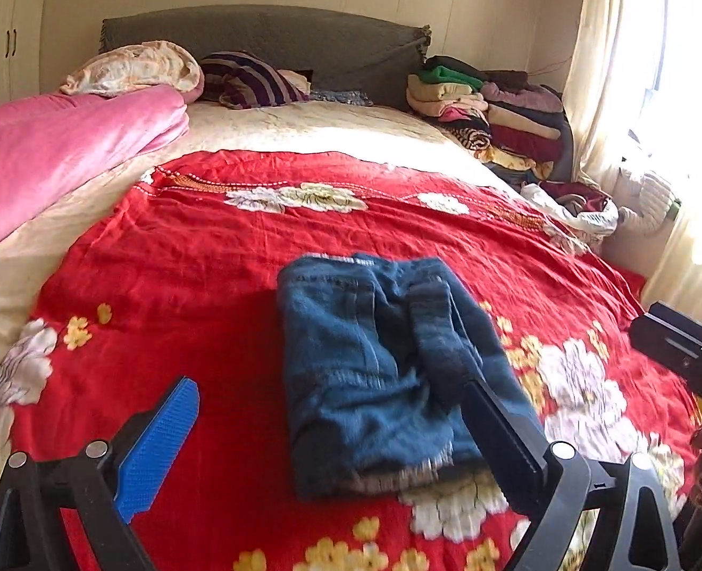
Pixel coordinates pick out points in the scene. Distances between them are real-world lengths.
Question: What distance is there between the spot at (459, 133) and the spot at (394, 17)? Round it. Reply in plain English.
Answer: Straight-line distance, the spot at (459, 133) to the spot at (394, 17): 42 inches.

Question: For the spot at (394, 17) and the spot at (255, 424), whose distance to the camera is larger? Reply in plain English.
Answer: Between the spot at (255, 424) and the spot at (394, 17), the one that lies farther from the camera is the spot at (394, 17).

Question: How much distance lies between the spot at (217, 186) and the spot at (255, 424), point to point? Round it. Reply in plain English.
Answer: The direct distance between the spot at (217, 186) and the spot at (255, 424) works out to 16 inches.

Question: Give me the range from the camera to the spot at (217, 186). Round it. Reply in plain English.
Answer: From where the picture was taken, the spot at (217, 186) is about 19 inches away.

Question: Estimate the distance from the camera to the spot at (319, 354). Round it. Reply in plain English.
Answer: In this image, the depth of the spot at (319, 354) is roughly 8 inches.

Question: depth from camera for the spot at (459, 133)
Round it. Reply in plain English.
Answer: In camera coordinates, the spot at (459, 133) has a depth of 59 inches.

